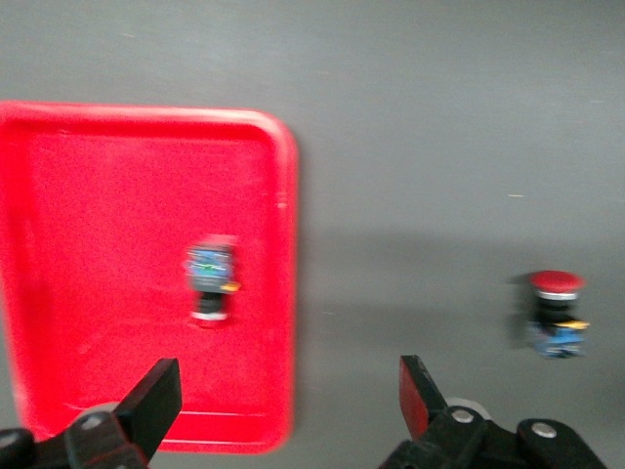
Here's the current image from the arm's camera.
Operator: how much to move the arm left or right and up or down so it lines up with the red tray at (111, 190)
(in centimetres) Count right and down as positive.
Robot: (-17.9, -9.1)
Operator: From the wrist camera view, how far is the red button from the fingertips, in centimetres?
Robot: 29.5
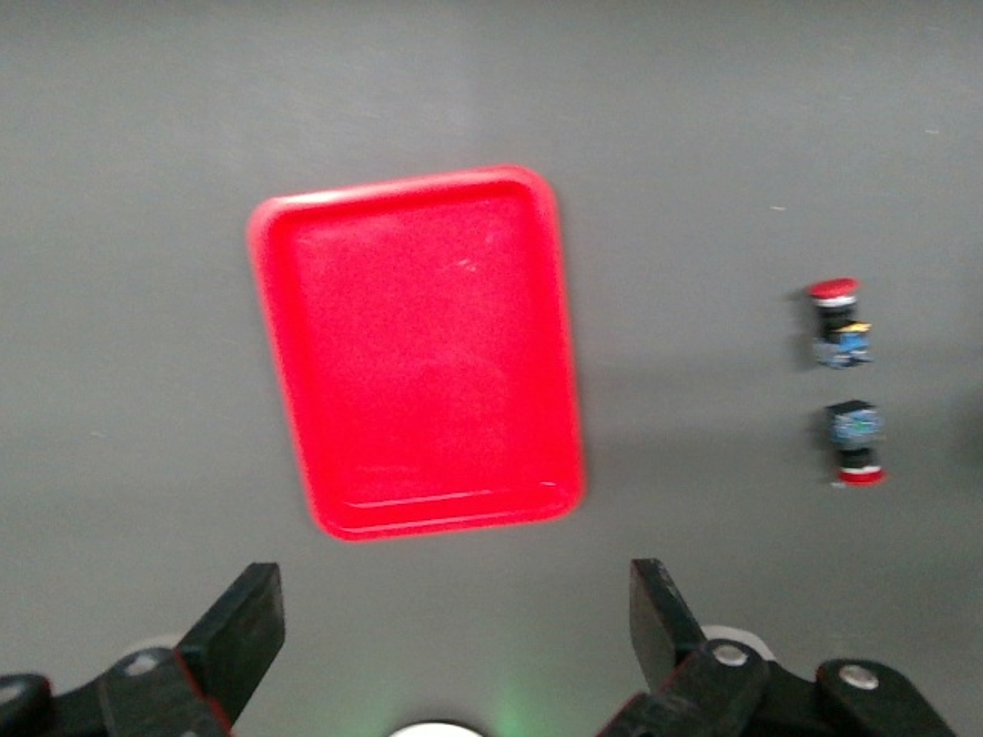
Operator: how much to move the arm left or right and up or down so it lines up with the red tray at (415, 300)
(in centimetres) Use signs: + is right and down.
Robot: (-6.6, -9.7)
